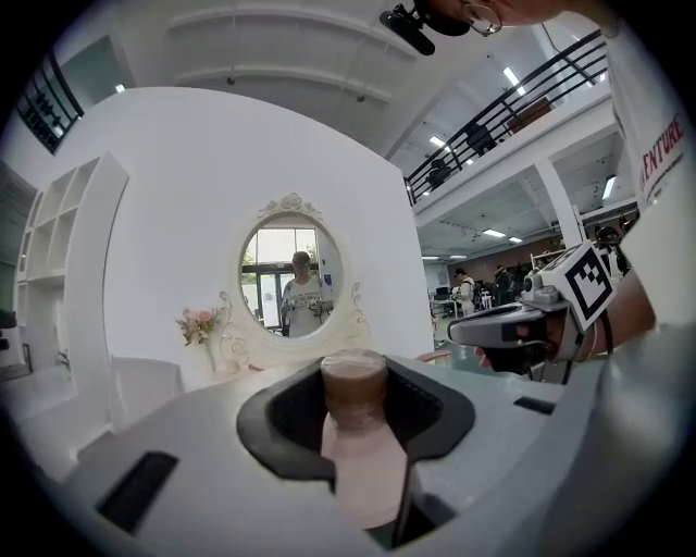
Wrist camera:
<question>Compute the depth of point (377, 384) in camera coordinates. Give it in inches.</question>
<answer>about 3.0 in</answer>
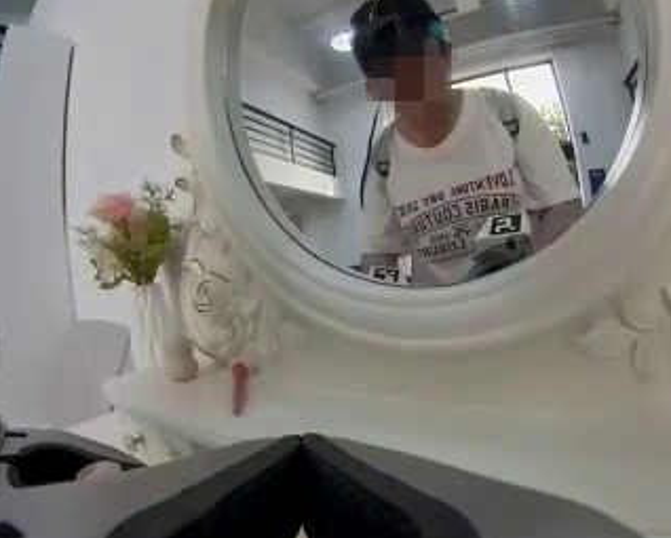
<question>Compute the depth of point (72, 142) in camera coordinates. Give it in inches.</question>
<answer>about 30.3 in</answer>
